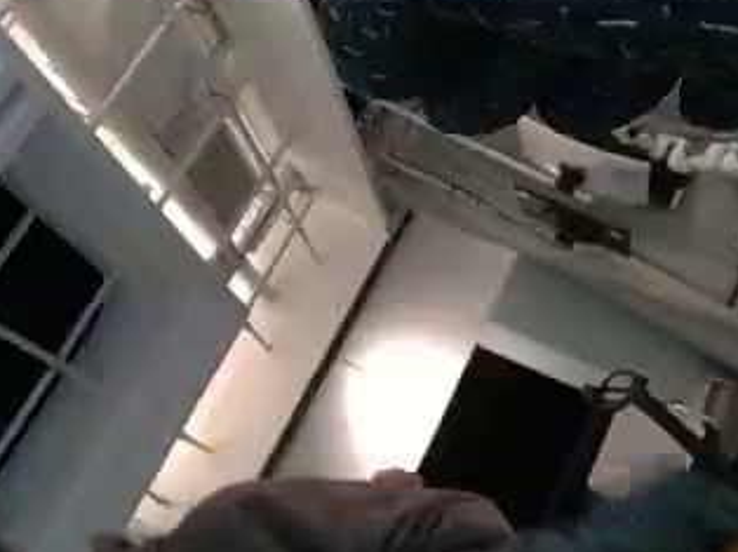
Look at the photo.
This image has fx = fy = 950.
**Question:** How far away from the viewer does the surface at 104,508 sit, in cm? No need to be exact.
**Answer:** 355 centimeters

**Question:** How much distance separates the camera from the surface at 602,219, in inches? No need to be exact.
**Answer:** 172 inches

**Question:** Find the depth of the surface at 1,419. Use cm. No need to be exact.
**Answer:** 341 centimeters

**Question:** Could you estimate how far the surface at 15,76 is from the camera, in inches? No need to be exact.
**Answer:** 86 inches

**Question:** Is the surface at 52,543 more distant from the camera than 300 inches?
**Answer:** no

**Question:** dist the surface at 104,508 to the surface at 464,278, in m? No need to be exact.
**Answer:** 2.06 meters

